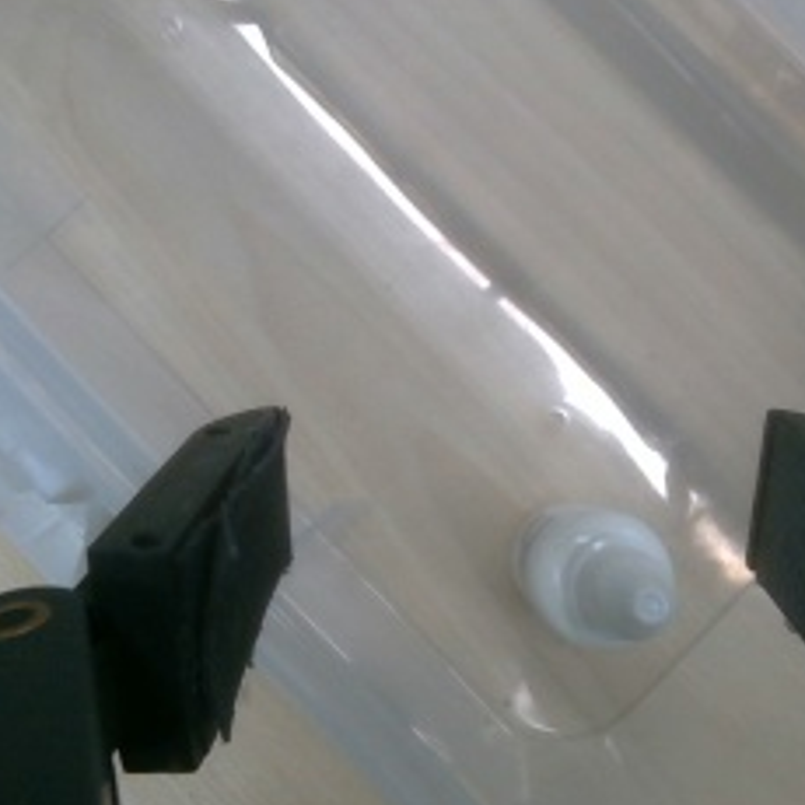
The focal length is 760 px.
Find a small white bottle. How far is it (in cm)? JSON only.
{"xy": [593, 568], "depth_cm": 21.4}
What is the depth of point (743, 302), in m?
0.23
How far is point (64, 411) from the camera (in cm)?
12.7
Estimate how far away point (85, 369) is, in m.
0.22
